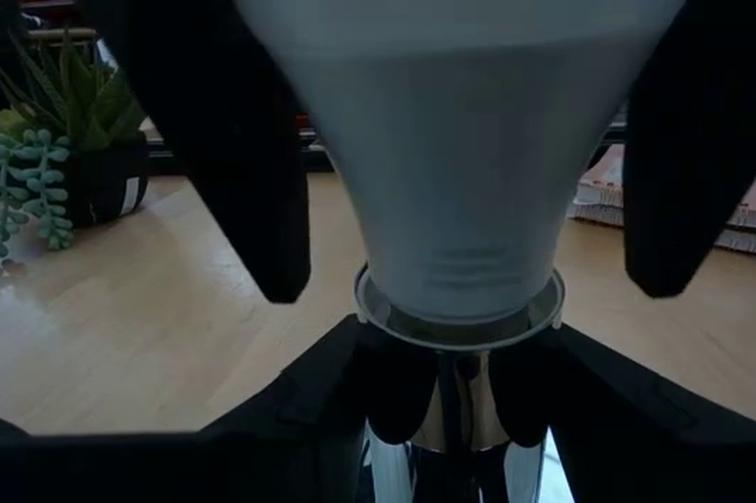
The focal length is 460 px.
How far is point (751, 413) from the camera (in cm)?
15.1
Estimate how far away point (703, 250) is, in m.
0.060
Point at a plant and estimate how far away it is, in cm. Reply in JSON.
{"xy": [78, 103], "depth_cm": 30.5}
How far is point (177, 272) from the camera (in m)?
0.267
